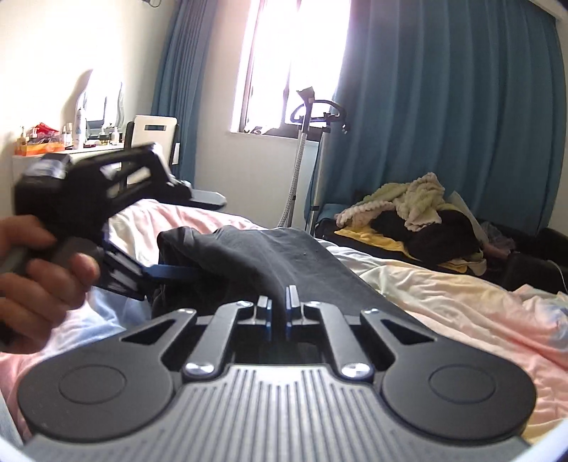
[request] How far into the scene is the spot at pixel <497, 256>, counting from the camera?
[reply] It's 96.8 centimetres away.
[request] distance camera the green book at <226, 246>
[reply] I don't see a green book.
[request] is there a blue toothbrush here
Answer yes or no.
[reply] No.
[request] Would you say the spot at pixel <251, 55> or the bed at <443, 295> is farther from the camera?
[reply] I think the spot at pixel <251, 55>.
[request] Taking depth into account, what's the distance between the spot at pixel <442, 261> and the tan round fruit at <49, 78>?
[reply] The camera can't see the tan round fruit from here.
